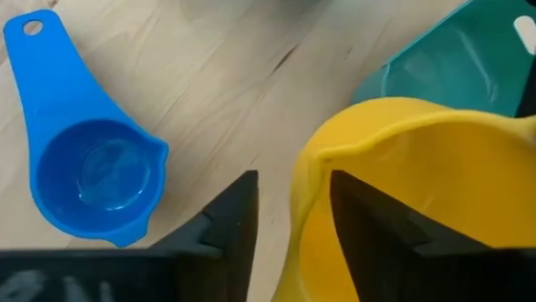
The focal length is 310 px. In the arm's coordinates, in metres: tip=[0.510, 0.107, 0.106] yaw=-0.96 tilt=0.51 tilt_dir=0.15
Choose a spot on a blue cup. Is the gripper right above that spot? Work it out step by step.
Blue cup: pixel (91, 171)
Going straight down, the gripper lands at: (245, 179)
Offset right in the picture ≈ -0.096 m
Offset up in the picture ≈ 0.005 m
Picture right, in the arm's axes = (cos(yaw), sin(yaw)) = (cos(-0.96), sin(-0.96)) = (0.574, -0.819)
Picture up, in the arm's axes = (-sin(yaw), cos(yaw)) = (0.819, 0.574)
Move = offset right × picture right + offset up × picture up = -0.096 × (0.574, -0.819) + 0.005 × (0.819, 0.574) = (-0.051, 0.081) m
New position = tip + move = (0.510, 0.107) + (-0.051, 0.081) = (0.459, 0.188) m
Length of the move = √((-0.051)² + 0.081²) = 0.096 m
Lined up (within 0.02 m)? 0.096 ≥ 0.02, so no
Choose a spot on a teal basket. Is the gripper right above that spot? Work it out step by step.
Teal basket: pixel (458, 51)
Going straight down, the gripper lands at: (245, 179)
Offset right in the picture ≈ 0.182 m
Offset up in the picture ≈ 0.106 m
Picture right, in the arm's axes = (cos(yaw), sin(yaw)) = (cos(-0.96), sin(-0.96)) = (0.574, -0.819)
Picture up, in the arm's axes = (-sin(yaw), cos(yaw)) = (0.819, 0.574)
Move = offset right × picture right + offset up × picture up = 0.182 × (0.574, -0.819) + 0.106 × (0.819, 0.574) = (0.191, -0.088) m
New position = tip + move = (0.510, 0.107) + (0.191, -0.088) = (0.701, 0.019) m
Length of the move = √(0.191² + (-0.088)²) = 0.210 m
Lined up (within 0.02 m)? 0.210 ≥ 0.02, so no
